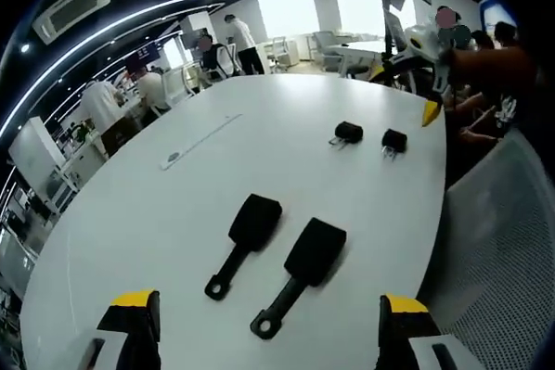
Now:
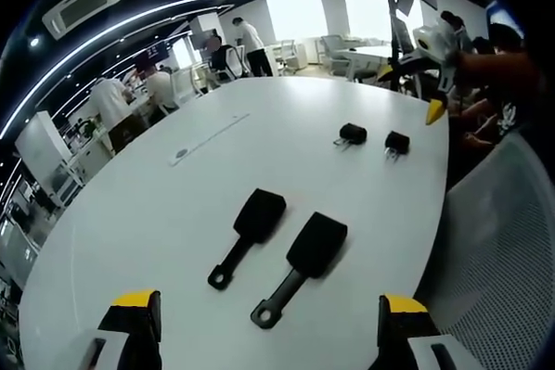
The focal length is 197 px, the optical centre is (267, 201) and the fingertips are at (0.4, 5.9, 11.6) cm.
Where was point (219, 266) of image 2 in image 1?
[216, 276]
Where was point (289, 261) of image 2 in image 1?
[287, 269]
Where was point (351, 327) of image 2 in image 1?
[351, 334]
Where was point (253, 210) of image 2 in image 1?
[248, 216]
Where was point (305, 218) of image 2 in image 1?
[303, 224]
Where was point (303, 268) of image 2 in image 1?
[302, 276]
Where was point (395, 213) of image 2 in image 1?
[394, 214]
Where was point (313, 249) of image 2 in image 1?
[312, 257]
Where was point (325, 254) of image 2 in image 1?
[324, 261]
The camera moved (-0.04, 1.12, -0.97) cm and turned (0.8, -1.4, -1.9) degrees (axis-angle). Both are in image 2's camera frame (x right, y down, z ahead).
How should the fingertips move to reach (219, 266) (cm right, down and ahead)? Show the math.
Same point in image 1: (216, 276)
Lens distortion: too large to triangulate
Estimated depth ≈ 25.5 cm
Right of the camera ≈ -6.7 cm
Down from the camera ≈ 9.0 cm
Offset = (right, down, depth) - fingertips = (-6.7, 9.0, 25.5) - (0.4, 5.9, 11.6) = (-7.1, 3.1, 13.9) cm
Is that point where the fingertips would close? no
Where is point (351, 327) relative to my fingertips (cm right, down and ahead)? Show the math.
Same point in image 1: (351, 334)
Lens distortion: too large to triangulate
Estimated depth ≈ 17.0 cm
Right of the camera ≈ 9.2 cm
Down from the camera ≈ 13.9 cm
Offset = (right, down, depth) - fingertips = (9.2, 13.9, 17.0) - (0.4, 5.9, 11.6) = (8.8, 8.0, 5.4) cm
Is that point where the fingertips would close? no
